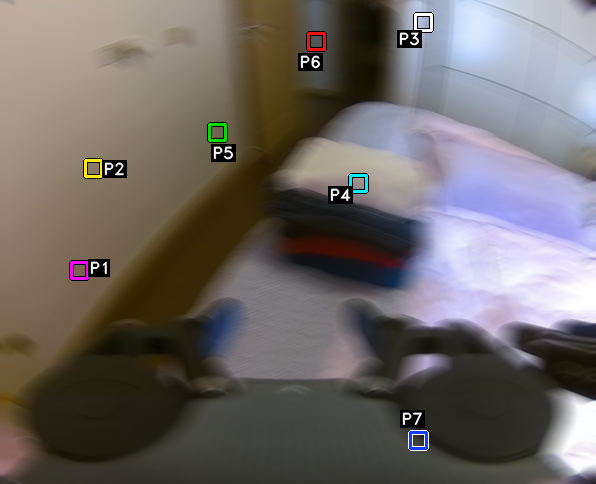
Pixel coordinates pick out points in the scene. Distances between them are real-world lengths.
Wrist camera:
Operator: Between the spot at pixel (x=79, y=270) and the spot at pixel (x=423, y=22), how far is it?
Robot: 100.7 in.
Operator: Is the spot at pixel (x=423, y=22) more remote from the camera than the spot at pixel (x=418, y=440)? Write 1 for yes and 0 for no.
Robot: 1
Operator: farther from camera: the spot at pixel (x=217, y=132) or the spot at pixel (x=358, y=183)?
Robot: The spot at pixel (x=217, y=132).
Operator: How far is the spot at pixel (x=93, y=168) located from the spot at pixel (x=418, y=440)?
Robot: 49.4 in.
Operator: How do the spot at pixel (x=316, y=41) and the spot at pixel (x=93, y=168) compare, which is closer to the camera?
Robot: The spot at pixel (x=93, y=168).
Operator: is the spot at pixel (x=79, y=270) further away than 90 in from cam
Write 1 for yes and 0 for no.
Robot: 0
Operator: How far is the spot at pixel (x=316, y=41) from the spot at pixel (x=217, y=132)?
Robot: 79.8 in.
